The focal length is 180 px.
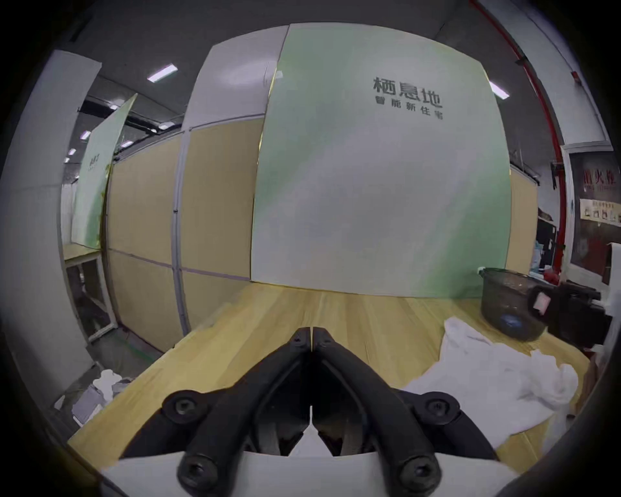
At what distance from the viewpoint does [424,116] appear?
1.671 ft

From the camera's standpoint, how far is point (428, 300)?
1.944 feet

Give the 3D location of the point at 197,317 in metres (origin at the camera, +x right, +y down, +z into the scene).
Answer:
(-0.557, 0.335, 0.756)

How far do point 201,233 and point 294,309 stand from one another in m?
0.506

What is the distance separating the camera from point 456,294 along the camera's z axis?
0.594 m

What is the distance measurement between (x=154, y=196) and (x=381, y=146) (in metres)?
1.062

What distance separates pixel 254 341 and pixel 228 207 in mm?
504

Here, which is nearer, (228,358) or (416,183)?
(228,358)

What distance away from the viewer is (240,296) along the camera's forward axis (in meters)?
0.559

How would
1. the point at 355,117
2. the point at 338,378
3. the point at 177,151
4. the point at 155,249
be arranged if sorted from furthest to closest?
the point at 155,249 → the point at 177,151 → the point at 355,117 → the point at 338,378

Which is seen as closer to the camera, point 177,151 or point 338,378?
point 338,378

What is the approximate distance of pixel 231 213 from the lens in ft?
2.146

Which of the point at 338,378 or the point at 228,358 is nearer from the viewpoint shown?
the point at 338,378

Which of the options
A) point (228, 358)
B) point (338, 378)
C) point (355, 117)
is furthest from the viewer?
point (355, 117)

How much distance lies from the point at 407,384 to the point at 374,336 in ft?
0.531

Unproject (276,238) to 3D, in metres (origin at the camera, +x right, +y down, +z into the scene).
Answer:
(-0.120, -0.040, 0.643)

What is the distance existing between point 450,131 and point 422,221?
41.7 cm

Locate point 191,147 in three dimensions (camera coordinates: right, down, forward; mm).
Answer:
(-535, -461, 635)

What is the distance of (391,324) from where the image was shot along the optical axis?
1.479 ft

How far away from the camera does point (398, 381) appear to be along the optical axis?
25.3 centimetres

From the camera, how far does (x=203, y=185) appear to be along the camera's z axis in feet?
2.137

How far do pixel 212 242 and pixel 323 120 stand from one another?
633 mm

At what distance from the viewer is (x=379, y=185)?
57.8 cm
